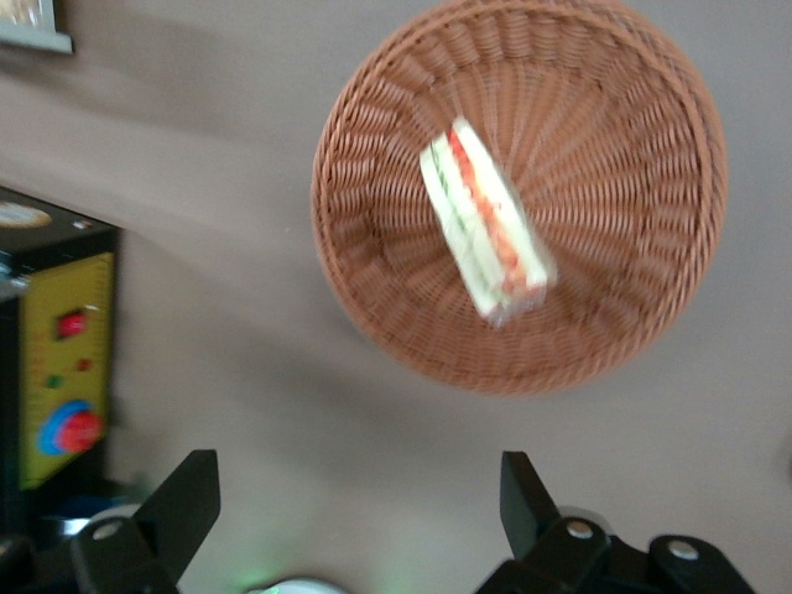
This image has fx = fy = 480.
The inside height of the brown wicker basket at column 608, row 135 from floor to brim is 5.0 centimetres.
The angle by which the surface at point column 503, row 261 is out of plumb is 49°.
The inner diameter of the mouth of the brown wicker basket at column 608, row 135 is 27.5 centimetres.
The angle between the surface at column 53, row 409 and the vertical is 1°.
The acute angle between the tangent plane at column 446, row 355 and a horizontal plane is 55°.
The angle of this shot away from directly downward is 22°.
